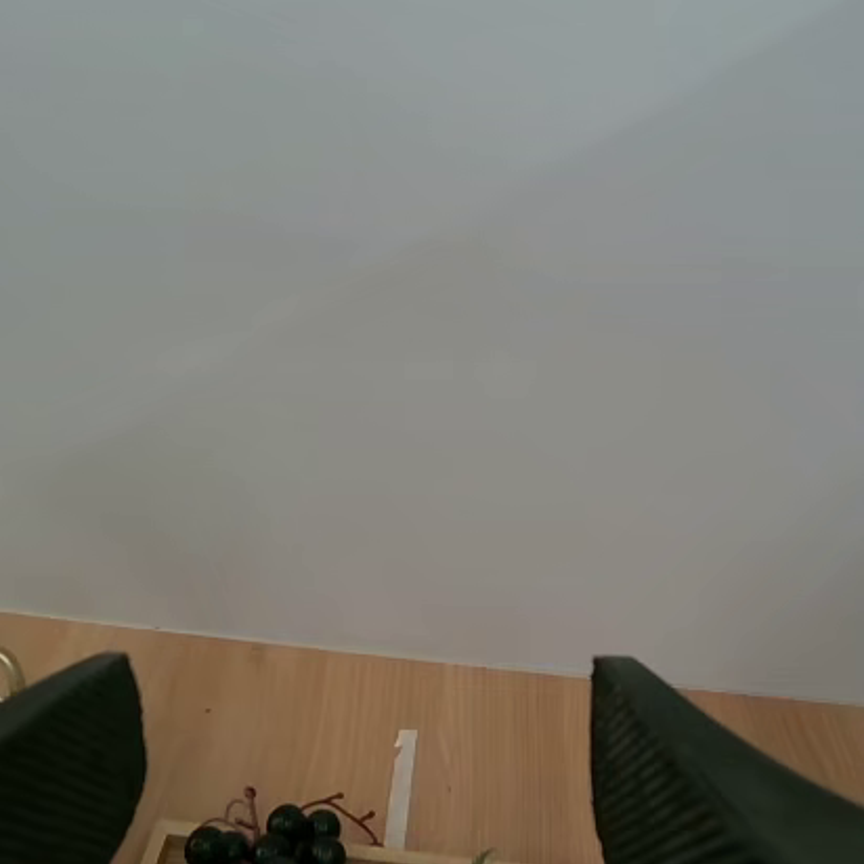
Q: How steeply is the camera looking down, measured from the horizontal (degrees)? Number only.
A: 36
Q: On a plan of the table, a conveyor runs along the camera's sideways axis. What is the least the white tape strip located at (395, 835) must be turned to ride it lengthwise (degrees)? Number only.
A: 85
